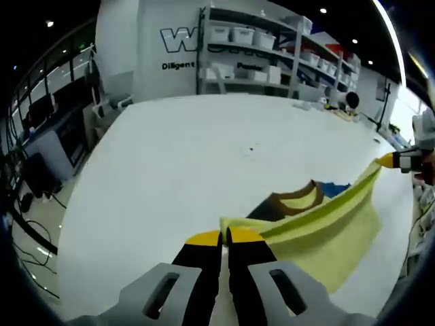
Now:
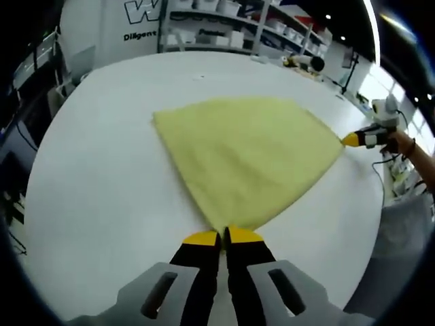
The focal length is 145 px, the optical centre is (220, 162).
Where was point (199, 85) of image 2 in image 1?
[248, 166]
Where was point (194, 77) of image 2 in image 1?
[241, 149]
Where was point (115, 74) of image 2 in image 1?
[152, 122]
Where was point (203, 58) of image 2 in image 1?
[247, 109]
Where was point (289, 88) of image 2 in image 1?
[335, 152]
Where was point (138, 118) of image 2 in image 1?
[182, 220]
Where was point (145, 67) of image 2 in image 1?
[185, 119]
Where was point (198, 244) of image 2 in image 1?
on the gripper
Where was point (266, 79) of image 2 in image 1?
[313, 141]
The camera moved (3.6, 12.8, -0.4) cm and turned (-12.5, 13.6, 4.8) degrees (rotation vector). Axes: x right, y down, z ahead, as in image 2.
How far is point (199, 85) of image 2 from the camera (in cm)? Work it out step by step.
Match in image 1: (248, 166)
Lens distortion: too large to triangulate
Estimated depth ≈ 32.1 cm
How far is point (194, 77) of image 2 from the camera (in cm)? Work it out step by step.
Match in image 1: (241, 149)
Lens distortion: too large to triangulate
Estimated depth ≈ 35.8 cm
